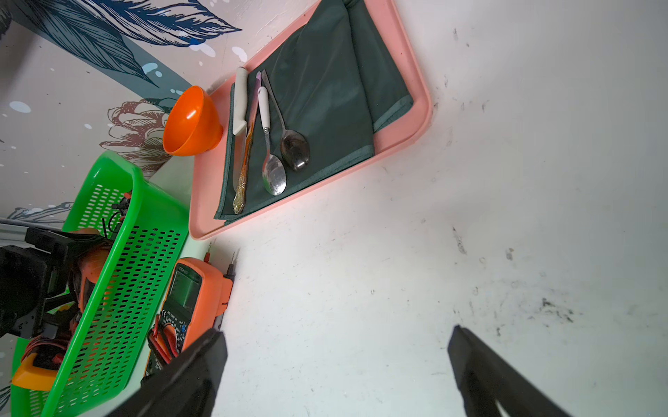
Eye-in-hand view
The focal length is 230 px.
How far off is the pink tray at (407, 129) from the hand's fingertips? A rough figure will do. about 8 inches
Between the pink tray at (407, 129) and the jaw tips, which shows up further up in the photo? the pink tray at (407, 129)
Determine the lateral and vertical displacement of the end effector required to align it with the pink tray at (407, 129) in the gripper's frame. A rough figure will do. 3 inches right, 2 inches up
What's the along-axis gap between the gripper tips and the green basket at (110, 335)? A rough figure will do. about 6 inches
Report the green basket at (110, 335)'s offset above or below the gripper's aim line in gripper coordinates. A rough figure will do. 8 inches down
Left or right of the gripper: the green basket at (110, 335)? left
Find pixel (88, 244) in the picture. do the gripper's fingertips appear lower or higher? lower
